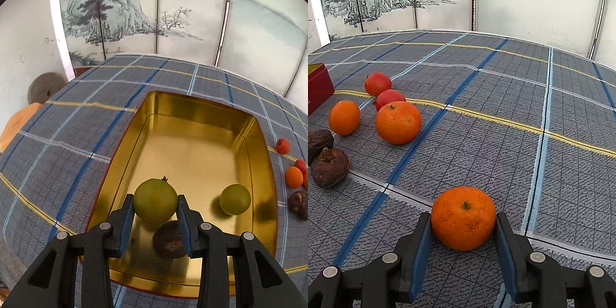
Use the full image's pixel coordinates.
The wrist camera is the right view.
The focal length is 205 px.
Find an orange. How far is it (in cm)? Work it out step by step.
Position in the image: (463, 217)
Opposite edges: (430, 218), (495, 218)
Apparent span = 495 - 430 = 65 px
Actual span ≈ 3.6 cm
Distance from the camera = focal length · actual span / apparent span = 205 · 3.6 / 65 = 11.4 cm
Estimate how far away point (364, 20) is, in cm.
104.8
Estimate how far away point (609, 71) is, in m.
0.333
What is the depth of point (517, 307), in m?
0.094
